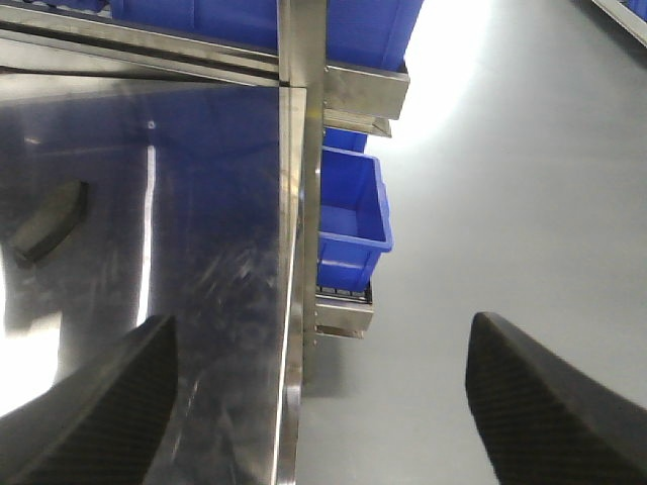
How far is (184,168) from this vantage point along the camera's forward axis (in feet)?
1.88

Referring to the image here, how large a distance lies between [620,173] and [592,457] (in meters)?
2.32

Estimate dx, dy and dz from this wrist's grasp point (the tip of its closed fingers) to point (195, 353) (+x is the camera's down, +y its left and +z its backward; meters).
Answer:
(0.067, 0.098, -0.270)

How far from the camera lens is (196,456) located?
0.33 m

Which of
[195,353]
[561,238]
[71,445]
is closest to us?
[71,445]

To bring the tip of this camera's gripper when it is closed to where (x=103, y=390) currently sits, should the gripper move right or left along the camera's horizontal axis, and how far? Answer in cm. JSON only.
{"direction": "left", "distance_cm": 3.5}

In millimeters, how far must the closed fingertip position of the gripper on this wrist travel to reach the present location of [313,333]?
1064

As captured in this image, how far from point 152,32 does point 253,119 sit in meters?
0.23

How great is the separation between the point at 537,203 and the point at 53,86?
1652mm

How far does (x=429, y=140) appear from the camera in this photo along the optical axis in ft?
7.01

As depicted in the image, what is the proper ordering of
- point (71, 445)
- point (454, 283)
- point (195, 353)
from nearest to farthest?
point (71, 445) → point (195, 353) → point (454, 283)

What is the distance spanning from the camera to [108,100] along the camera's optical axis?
67.3cm

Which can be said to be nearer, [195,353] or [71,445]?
[71,445]

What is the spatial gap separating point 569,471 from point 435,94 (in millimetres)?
2521

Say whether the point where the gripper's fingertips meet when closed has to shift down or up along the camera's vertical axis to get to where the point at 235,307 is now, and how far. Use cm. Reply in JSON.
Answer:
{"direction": "down", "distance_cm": 3.8}

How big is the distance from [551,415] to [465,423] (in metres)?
1.25

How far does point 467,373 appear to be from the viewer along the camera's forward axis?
121 mm

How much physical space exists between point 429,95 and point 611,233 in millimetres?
1063

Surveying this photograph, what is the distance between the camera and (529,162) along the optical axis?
2071 millimetres

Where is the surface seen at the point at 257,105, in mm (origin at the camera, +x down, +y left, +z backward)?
(-166, 88, -684)

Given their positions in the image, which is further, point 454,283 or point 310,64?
point 454,283

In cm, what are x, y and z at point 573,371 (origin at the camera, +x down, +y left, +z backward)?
(2.6, -4.6, -9.2)

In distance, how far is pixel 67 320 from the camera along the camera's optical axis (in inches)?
15.98

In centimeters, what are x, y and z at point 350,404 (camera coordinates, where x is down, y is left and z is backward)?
(43.2, -6.8, -122.6)

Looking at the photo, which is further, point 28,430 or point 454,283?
point 454,283

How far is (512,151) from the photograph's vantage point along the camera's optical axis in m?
2.13

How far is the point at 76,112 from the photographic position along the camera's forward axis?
0.65 metres
